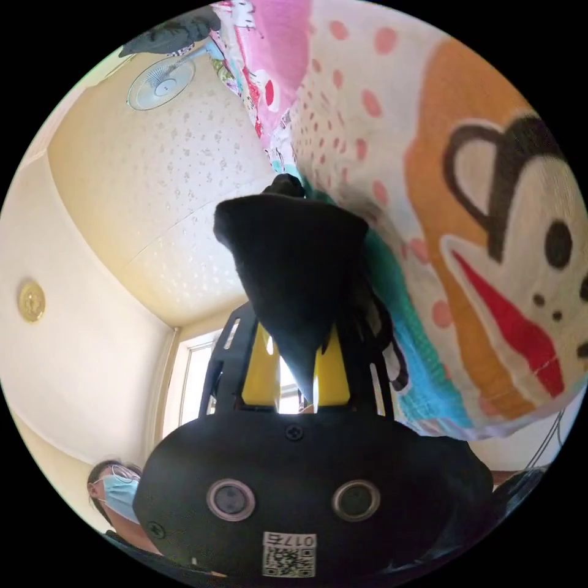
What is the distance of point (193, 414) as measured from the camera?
1.606m

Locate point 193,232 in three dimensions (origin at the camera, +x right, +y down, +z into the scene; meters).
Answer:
(-0.968, -0.644, 1.416)

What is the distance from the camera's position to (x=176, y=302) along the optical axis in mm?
2020

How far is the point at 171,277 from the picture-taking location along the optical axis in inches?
68.61

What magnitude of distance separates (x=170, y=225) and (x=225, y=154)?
2.812ft

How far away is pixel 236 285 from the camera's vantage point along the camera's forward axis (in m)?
1.946

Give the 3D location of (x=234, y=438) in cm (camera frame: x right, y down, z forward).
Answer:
(-1.8, 4.3, 4.1)

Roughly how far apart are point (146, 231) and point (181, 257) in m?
0.491

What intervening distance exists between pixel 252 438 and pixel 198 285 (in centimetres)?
217.4

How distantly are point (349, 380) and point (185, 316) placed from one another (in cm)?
272.5

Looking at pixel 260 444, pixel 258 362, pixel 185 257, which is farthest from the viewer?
pixel 185 257

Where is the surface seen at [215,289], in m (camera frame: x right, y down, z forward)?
(-0.945, -0.120, 1.960)

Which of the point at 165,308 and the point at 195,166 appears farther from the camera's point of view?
the point at 165,308

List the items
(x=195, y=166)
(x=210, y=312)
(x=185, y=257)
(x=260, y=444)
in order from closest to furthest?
(x=260, y=444) → (x=195, y=166) → (x=185, y=257) → (x=210, y=312)

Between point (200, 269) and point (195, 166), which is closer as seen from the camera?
point (195, 166)

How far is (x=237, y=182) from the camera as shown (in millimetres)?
1133

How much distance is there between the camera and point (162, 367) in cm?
187.4

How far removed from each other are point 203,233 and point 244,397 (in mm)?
1749

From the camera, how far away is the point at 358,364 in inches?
2.80

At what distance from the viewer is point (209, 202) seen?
4.028 feet

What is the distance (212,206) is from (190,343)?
1.974 m

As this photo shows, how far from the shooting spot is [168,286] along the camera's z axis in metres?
1.828

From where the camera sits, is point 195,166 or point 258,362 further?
point 195,166
